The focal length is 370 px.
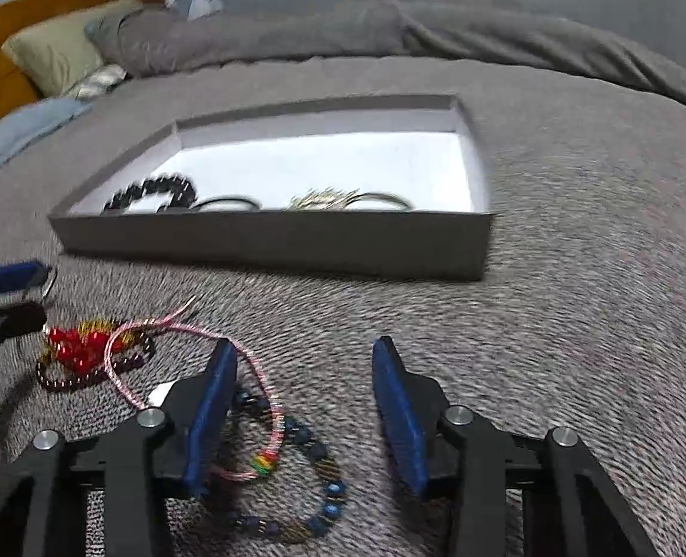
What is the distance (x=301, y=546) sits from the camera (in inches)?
3.73

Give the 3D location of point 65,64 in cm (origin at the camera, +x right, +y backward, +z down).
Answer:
(-93.9, -82.3, -74.0)

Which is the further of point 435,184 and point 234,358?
point 435,184

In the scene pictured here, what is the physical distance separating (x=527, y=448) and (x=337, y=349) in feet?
0.28

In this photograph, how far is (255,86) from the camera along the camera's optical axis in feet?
1.77

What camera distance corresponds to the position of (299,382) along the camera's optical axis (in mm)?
131

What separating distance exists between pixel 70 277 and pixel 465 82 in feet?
1.70

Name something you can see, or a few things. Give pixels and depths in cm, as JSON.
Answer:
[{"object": "pillow", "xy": [63, 43], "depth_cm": 80.3}, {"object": "wide bed", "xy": [573, 237], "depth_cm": 17.3}]

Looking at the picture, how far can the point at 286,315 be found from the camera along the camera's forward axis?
0.16 m

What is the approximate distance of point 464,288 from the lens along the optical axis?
0.510 feet

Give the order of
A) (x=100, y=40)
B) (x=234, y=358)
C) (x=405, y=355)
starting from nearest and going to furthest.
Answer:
(x=234, y=358) < (x=405, y=355) < (x=100, y=40)

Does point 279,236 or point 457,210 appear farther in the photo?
point 457,210

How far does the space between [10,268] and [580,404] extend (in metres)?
0.29

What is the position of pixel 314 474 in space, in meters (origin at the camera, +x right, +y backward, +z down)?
(-0.008, -0.110, 0.065)

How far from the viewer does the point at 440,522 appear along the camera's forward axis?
0.311 ft

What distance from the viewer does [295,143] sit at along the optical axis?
31.0 cm

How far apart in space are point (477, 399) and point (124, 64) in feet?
4.37

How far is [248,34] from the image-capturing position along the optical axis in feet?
2.44
